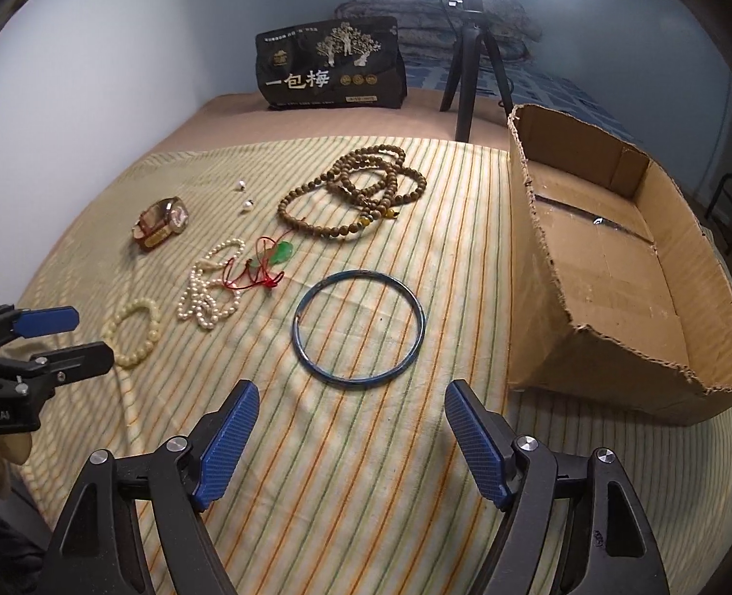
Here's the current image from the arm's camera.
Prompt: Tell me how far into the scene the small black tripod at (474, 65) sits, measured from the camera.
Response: The distance between the camera and the small black tripod at (474, 65) comes out to 243 mm.

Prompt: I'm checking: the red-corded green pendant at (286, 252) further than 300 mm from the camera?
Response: Nope

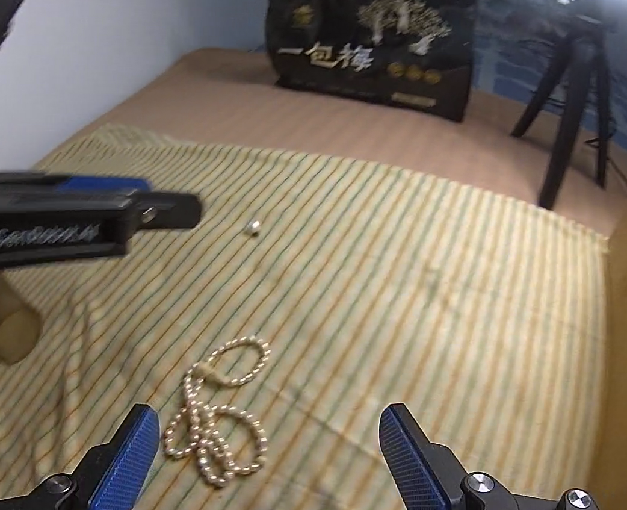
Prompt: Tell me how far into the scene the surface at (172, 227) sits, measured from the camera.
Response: The distance between the camera and the surface at (172, 227) comes out to 170 mm.

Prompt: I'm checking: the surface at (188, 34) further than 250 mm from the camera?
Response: Yep

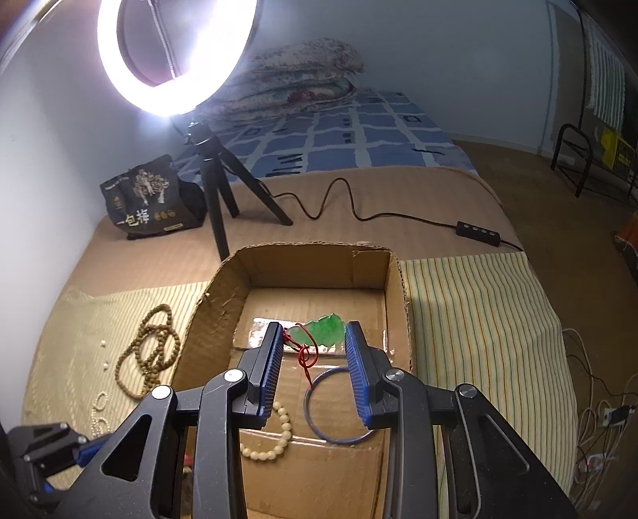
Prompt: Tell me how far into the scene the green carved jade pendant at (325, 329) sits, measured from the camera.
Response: The distance between the camera and the green carved jade pendant at (325, 329) comes out to 120 mm.

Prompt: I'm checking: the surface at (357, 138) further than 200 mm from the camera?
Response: Yep

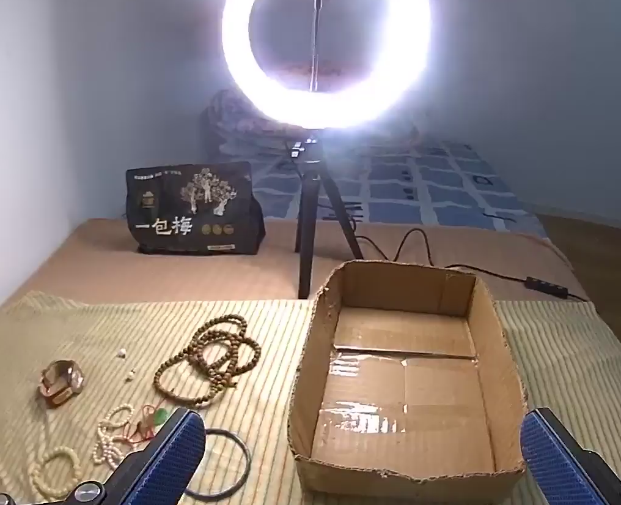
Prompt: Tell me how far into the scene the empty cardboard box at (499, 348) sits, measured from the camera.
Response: The distance between the camera and the empty cardboard box at (499, 348) comes out to 307 mm.

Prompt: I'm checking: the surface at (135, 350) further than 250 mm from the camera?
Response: Yep

